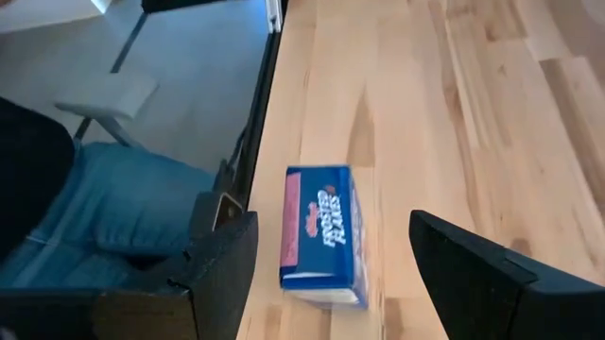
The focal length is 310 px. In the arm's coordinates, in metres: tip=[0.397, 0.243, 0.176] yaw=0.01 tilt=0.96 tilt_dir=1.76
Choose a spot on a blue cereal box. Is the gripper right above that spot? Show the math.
Blue cereal box: pixel (321, 235)
Where the gripper would land: (357, 269)
Error right in the picture ≈ -0.017 m
Error up in the picture ≈ 0.016 m
Picture right, in the arm's axes = (cos(yaw), sin(yaw)) = (cos(0.01), sin(0.01)) = (1.000, 0.010)
Picture up, in the arm's axes = (-sin(yaw), cos(yaw)) = (-0.010, 1.000)
Move = error right × picture right + error up × picture up = -0.017 × (1.000, 0.010) + 0.016 × (-0.010, 1.000) = (-0.017, 0.016) m
Goal = tip + move = (0.397, 0.243) + (-0.017, 0.016) = (0.380, 0.259) m
Length of the move = √((-0.017)² + 0.016²) = 0.023 m
Lined up (within 0.02 m)? 0.023 ≥ 0.02, so no
